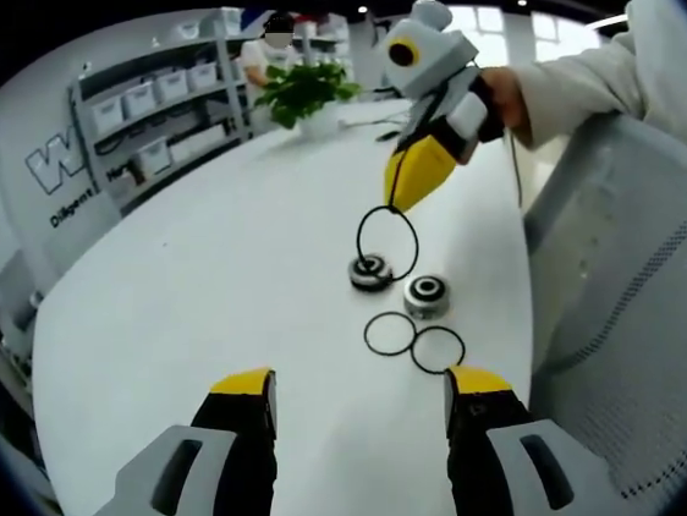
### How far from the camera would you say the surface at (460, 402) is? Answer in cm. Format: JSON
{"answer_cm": 7.5}

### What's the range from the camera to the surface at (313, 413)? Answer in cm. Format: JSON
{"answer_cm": 16.4}

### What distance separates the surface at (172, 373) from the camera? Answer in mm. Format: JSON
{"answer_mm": 204}

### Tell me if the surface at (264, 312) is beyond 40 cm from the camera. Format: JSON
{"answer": false}

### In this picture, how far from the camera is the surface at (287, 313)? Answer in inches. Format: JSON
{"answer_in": 9.7}

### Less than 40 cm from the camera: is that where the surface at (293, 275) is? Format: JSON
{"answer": true}

